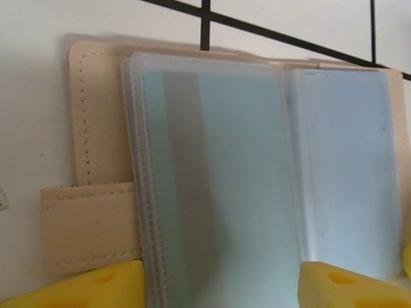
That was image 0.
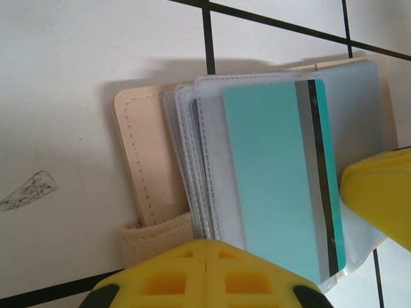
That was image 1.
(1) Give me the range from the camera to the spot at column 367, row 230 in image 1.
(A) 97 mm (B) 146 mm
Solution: B
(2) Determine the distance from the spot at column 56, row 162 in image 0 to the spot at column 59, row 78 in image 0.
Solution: 25 mm
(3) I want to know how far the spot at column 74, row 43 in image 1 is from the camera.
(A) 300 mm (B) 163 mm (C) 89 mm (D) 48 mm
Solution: C
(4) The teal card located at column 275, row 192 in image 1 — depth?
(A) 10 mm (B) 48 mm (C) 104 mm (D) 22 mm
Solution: C
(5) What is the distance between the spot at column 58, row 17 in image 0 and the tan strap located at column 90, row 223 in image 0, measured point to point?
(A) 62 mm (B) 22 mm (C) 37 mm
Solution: A
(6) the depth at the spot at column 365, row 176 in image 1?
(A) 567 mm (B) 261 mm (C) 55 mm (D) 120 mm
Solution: D
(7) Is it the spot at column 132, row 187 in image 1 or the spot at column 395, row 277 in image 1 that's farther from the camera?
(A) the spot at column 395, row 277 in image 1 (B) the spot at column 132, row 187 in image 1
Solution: A
